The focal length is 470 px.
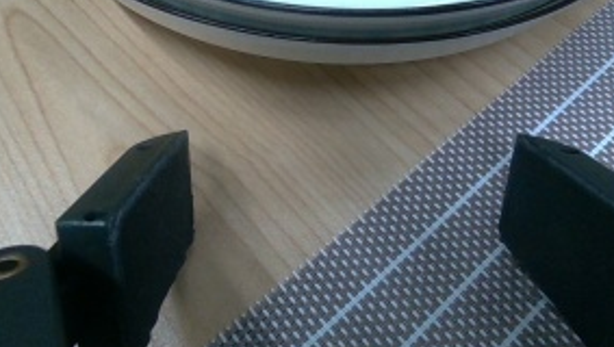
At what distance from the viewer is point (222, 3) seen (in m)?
0.083

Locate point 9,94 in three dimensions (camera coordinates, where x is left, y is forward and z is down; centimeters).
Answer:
(7.7, 12.0, -2.1)

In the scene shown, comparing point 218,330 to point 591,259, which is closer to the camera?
point 591,259

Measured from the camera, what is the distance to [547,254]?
78mm

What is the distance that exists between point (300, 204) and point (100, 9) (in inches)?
3.29

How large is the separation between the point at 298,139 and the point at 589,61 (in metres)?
0.083

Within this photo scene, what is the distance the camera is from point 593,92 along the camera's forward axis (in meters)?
0.123

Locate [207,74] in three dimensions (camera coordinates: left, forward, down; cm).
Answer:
(2.6, 12.3, -2.6)

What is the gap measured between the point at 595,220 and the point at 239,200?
0.070 metres

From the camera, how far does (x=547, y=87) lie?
12.3cm

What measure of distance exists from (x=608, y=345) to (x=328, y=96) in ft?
0.259

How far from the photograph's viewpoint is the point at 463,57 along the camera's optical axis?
12.7 cm

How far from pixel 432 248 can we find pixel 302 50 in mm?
51

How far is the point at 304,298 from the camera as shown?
3.91 inches

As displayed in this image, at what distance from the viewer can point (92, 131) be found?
0.379ft

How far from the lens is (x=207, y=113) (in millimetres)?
118

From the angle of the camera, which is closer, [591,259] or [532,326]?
[591,259]

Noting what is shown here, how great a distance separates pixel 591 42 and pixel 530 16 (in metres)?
0.054

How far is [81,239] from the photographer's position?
0.064m

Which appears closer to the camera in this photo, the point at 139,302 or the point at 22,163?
the point at 139,302

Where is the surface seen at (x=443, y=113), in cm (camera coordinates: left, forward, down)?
(-3.5, 11.9, -1.5)
